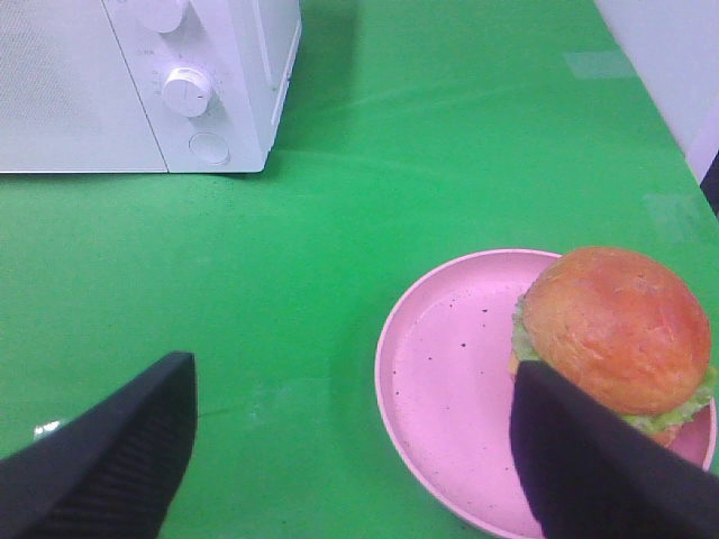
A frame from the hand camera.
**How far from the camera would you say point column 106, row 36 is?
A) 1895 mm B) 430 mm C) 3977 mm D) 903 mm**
B

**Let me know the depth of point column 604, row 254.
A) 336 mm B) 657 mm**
A

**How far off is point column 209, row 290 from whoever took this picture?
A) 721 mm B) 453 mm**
B

